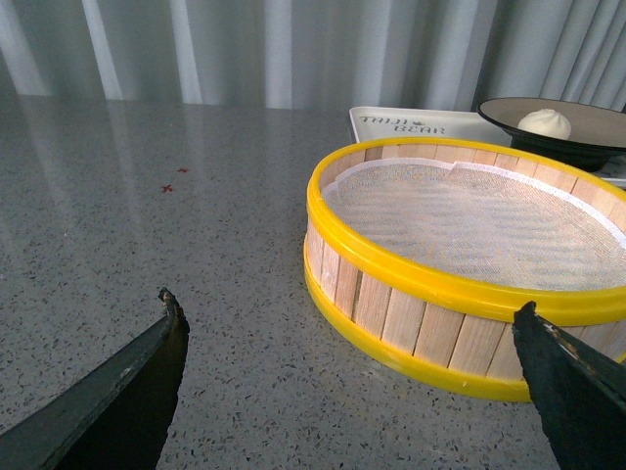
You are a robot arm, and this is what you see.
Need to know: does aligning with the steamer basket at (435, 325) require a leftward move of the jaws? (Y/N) N.
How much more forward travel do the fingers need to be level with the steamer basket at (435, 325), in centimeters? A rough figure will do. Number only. 7
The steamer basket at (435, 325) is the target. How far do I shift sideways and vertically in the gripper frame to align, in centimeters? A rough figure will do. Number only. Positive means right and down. 5, 6
